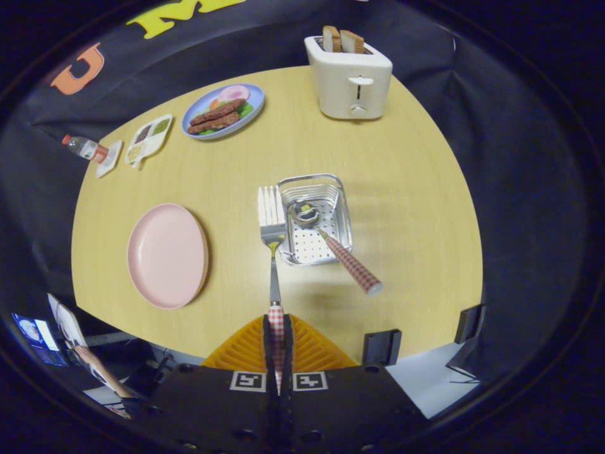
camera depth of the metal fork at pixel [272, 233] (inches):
7
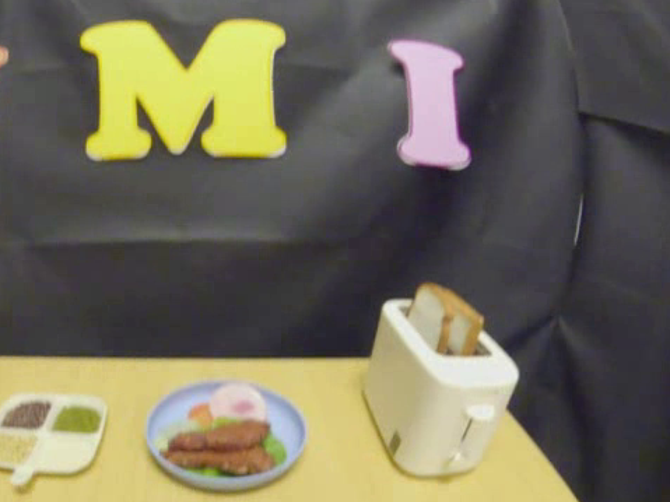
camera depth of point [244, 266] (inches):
31
